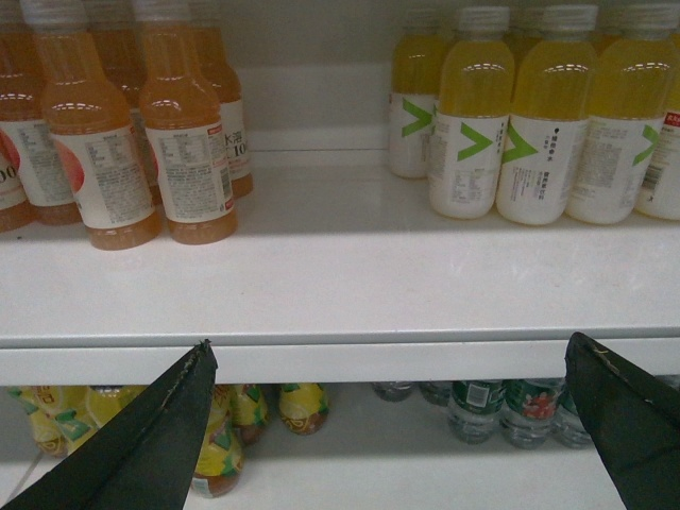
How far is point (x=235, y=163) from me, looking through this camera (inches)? It's roughly 18.1 inches from the lens.
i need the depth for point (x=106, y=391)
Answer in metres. 0.343 metres.
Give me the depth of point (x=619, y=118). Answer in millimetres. Depth: 353 millimetres.
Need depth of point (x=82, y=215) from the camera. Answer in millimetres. It's about 373 millimetres away.
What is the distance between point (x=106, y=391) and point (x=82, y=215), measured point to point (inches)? Roughly 6.1 inches in a straight line.
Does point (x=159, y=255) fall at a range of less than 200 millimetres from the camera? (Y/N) N
